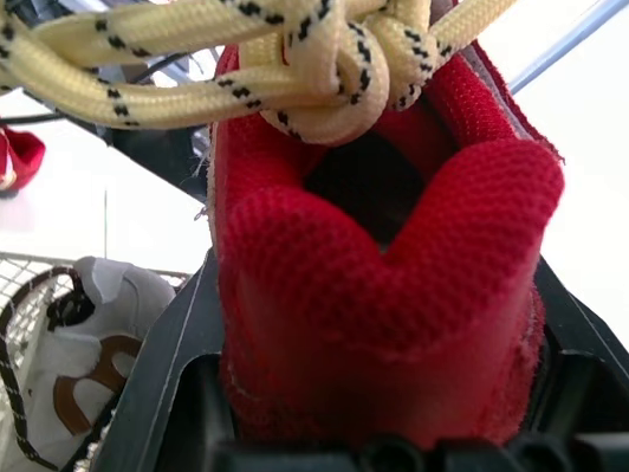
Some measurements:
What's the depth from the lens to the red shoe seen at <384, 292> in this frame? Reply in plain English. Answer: Relative to the camera, the red shoe seen at <384, 292> sits at a depth of 56 millimetres.
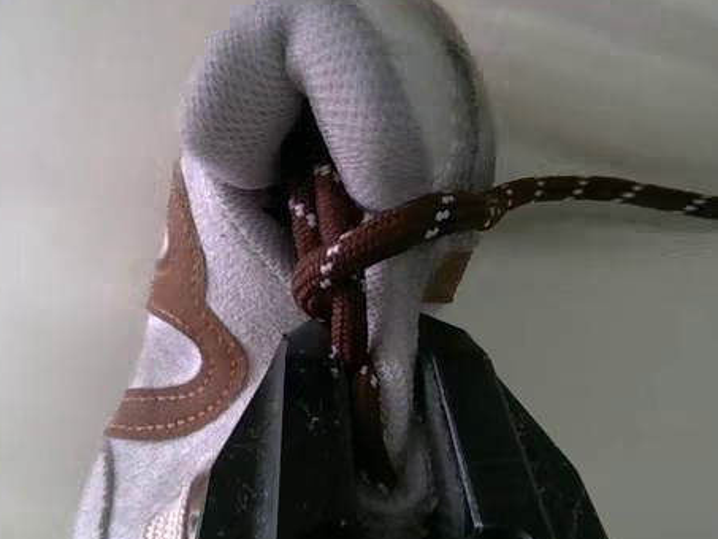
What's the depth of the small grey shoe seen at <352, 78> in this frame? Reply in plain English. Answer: Relative to the camera, the small grey shoe seen at <352, 78> sits at a depth of 69 millimetres.
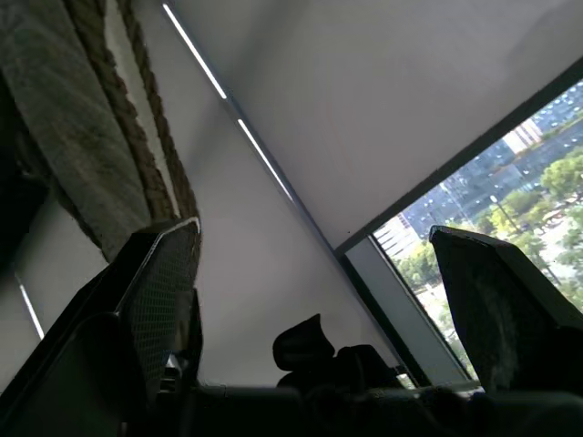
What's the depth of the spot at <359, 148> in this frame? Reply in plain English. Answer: Relative to the camera, the spot at <359, 148> sits at a depth of 1072 millimetres.
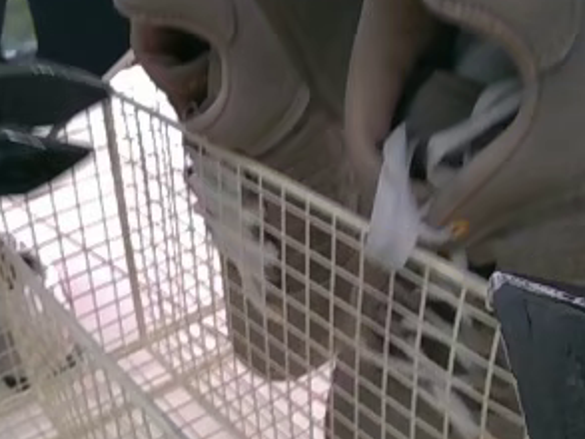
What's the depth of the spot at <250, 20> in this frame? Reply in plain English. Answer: Relative to the camera, the spot at <250, 20> sits at a depth of 228 millimetres.
